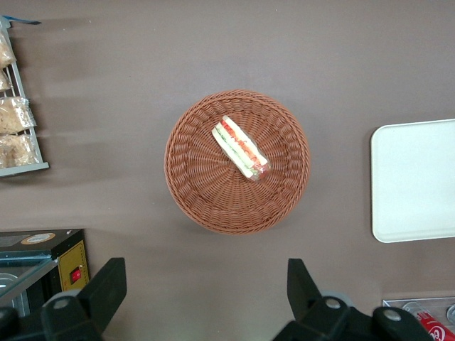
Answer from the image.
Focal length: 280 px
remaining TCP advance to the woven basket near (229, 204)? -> Approx. 439 mm.
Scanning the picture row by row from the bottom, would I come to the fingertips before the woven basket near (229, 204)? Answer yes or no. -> Yes.
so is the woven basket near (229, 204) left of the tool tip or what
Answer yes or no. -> no
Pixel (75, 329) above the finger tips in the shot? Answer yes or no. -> No.
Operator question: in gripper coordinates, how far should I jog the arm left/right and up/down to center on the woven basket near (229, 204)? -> Right: 16 mm, down: 88 mm.
